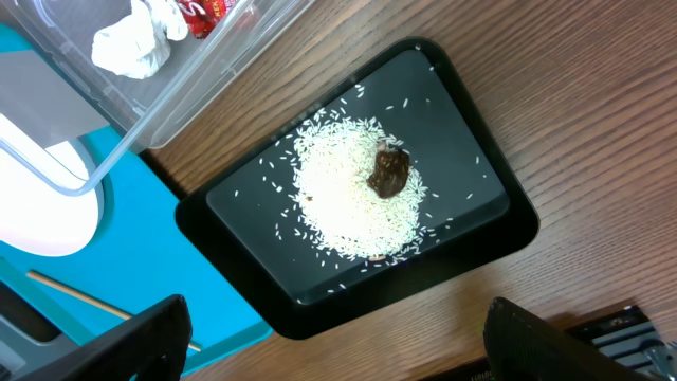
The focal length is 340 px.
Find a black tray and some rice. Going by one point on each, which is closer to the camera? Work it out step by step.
Black tray: at (292, 289), depth ≈ 38.2 cm
Rice: at (363, 225), depth ≈ 33.0 cm
Depths: 33.0 < 38.2
Closer to the camera: rice
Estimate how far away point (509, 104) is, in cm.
26.6
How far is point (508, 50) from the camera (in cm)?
25.0
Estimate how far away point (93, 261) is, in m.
0.415
